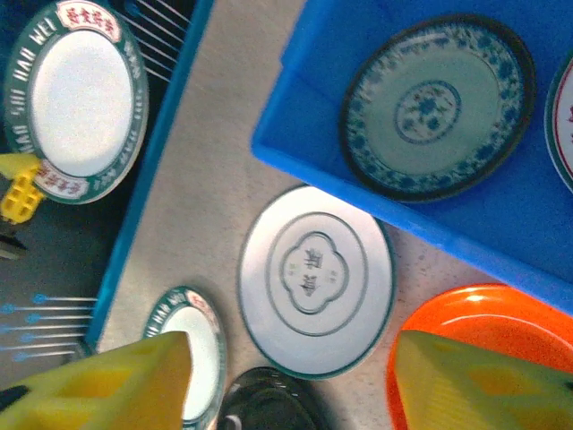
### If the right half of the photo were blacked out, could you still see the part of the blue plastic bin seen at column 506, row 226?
no

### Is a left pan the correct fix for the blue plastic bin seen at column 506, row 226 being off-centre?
no

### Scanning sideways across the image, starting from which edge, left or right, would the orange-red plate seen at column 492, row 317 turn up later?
left

